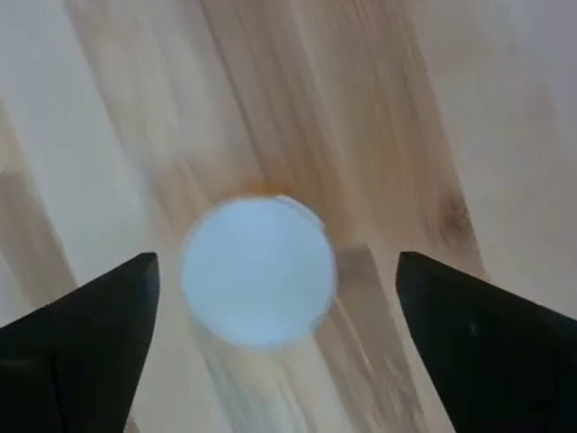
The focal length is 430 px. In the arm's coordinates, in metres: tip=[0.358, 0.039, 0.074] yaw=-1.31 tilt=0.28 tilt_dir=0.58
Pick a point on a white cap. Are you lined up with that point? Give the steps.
White cap: at (259, 255)
Going straight down, the gripper lands at: (283, 260)
Offset right in the image ≈ -0.007 m
Offset up in the image ≈ 0.002 m
Image right, in the arm's axes = (cos(yaw), sin(yaw)) = (cos(-1.31), sin(-1.31)) = (0.258, -0.966)
Image up, in the arm's axes = (-sin(yaw), cos(yaw)) = (0.966, 0.258)
Move = offset right · image right + offset up · image up = -0.007 · (0.258, -0.966) + 0.002 · (0.966, 0.258) = (0.000, 0.007) m
Target = tip + move = (0.358, 0.039) + (0.000, 0.007) = (0.358, 0.046) m
Length of the move = √(0.000² + 0.007²) = 0.007 m
Lined up (within 0.02 m)? 0.007 < 0.02, so yes
